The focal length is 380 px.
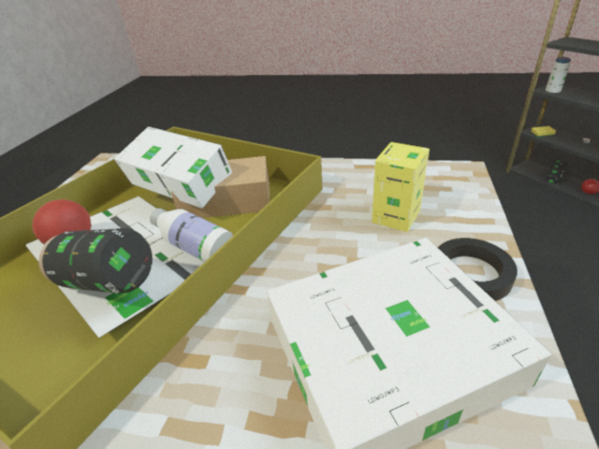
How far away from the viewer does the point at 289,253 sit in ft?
2.084

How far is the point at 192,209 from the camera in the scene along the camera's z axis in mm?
716

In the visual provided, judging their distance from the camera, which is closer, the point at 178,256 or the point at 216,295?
the point at 216,295

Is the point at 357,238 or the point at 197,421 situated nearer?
the point at 197,421

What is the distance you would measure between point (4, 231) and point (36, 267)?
0.276 feet

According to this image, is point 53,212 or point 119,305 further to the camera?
point 53,212

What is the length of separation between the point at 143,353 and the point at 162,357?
37 mm

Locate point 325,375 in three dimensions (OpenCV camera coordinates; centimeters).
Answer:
(2.6, 15.4, 39.0)

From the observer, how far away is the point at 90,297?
1.803 feet

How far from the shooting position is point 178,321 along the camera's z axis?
0.499m

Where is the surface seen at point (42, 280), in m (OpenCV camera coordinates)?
(-0.418, 0.091, 0.623)

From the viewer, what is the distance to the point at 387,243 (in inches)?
25.12

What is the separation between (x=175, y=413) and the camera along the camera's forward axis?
1.419ft

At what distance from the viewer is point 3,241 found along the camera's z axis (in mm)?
657

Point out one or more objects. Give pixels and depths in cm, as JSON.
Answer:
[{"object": "jar", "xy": [97, 260], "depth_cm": 45.5}, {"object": "bottle", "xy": [189, 232], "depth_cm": 57.5}, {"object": "box", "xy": [399, 185], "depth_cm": 61.4}]

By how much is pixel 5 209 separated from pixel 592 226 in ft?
9.953

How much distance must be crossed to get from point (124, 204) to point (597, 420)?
4.411 ft

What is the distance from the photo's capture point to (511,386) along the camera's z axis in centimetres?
40.0
